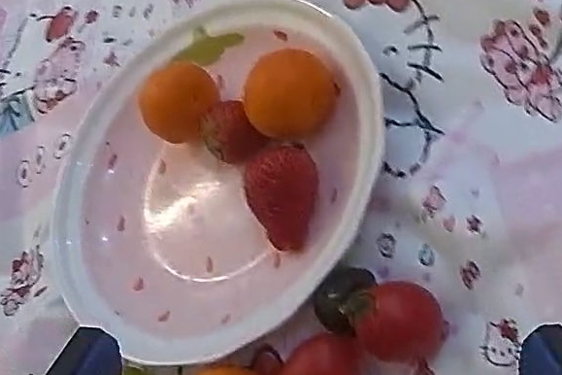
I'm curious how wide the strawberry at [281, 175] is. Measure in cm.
About 3.1 cm.
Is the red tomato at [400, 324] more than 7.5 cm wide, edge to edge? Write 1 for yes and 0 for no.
0
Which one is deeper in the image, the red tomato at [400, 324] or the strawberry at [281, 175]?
The strawberry.
